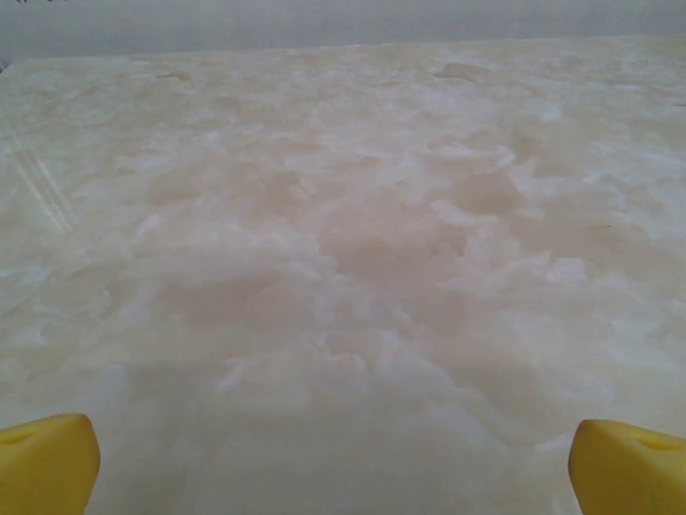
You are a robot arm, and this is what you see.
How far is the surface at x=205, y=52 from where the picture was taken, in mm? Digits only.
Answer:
395
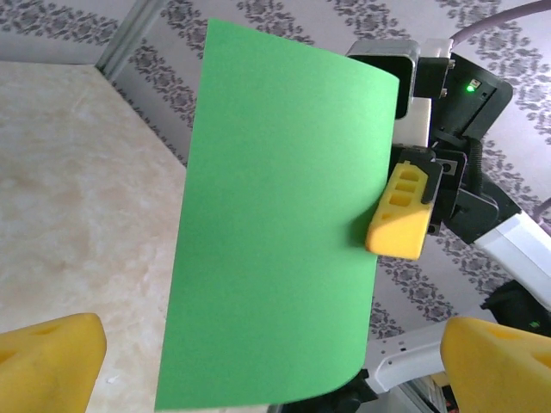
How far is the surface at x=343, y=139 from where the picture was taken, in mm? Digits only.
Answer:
154
